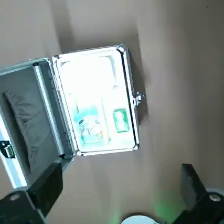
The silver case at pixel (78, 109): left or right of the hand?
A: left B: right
A
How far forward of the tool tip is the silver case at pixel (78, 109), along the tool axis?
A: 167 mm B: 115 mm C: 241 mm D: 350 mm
D
